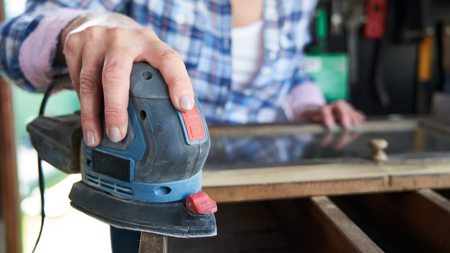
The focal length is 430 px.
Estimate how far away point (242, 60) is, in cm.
84.4
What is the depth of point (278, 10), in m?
0.856
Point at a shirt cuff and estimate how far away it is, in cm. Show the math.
Location: (45, 47)
Edges: (27, 80), (64, 8)
Apparent size = √((64 - 27)² + (80 - 8)²) = 81 px
Physical size ≈ 9.0 cm
Distance from the camera = focal length × physical size / apparent size = 430 × 9.0 / 81 = 47.8 cm
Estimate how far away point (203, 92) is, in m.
0.806
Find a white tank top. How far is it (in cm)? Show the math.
Location: (246, 53)
Edges: (239, 89), (252, 23)
Apparent size = √((252 - 239)² + (89 - 23)²) = 67 px
Physical size ≈ 13.2 cm
Distance from the camera = focal length × physical size / apparent size = 430 × 13.2 / 67 = 84.7 cm
